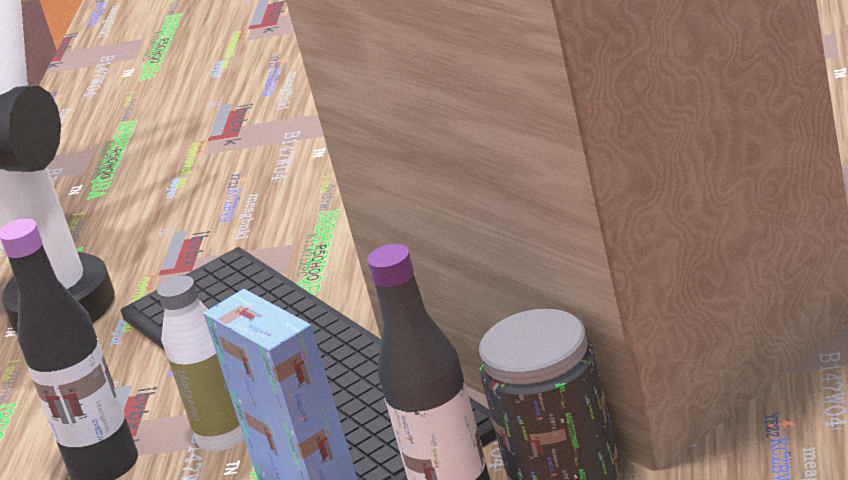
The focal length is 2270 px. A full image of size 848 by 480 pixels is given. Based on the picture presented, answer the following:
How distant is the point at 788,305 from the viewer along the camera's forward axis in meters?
1.76

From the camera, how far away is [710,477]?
169.2 centimetres

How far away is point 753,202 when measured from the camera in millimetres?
1704

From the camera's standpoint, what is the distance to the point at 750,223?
1708mm

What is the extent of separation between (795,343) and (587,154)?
11.99 inches

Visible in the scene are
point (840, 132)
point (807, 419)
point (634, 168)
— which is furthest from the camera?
point (840, 132)

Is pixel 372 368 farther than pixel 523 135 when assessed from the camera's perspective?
Yes

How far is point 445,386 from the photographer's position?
1.64 meters

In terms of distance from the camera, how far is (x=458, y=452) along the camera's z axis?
5.475ft

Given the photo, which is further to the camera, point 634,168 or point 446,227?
point 446,227

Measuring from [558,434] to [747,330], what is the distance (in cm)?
18.6

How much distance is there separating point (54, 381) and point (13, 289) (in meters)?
0.31

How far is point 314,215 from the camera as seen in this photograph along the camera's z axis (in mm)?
2174

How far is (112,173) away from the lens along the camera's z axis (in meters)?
2.35

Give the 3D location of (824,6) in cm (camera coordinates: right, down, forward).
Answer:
(40.6, -23.7, 230.8)

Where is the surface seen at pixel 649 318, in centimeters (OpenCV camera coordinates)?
(16.5, 5.7, 166.0)

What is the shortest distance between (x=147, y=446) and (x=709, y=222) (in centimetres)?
52.7
